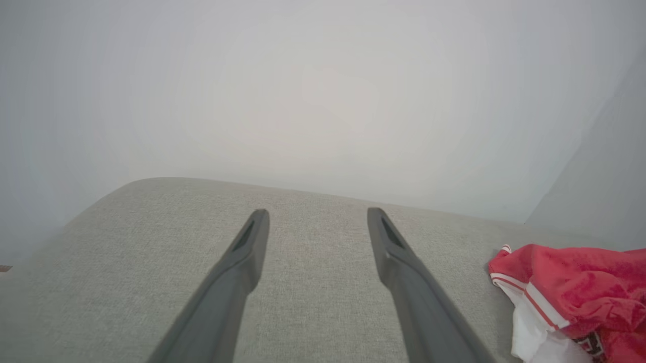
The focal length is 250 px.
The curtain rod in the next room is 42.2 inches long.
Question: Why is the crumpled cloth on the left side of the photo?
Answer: It's actually on the right side.

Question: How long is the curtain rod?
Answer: 42.2 inches

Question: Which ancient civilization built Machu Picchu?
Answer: The Inca

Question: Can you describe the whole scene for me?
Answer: Two dark gripper fingers reach into view over a mostly empty, grey fabric-like surface. A crumpled red and white cloth lies at the right edge. Behind the surface is a plain, pale wall.

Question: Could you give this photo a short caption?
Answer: A gripper hovers over a grey fabric surface with a crumpled red and white cloth off to one side.

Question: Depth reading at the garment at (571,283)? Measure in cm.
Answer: 22.9

